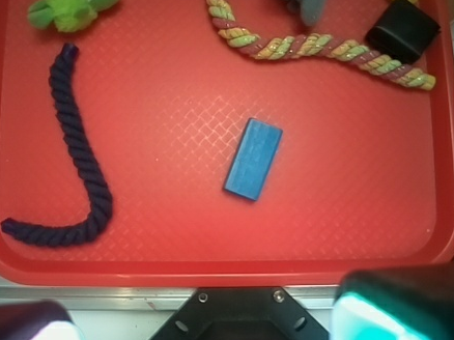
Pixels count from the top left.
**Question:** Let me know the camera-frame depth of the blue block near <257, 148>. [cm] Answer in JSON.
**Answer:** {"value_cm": 27.2}

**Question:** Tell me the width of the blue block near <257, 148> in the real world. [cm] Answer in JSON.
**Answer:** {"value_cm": 2.8}

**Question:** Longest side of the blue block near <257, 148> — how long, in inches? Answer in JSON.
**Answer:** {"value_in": 2.4}

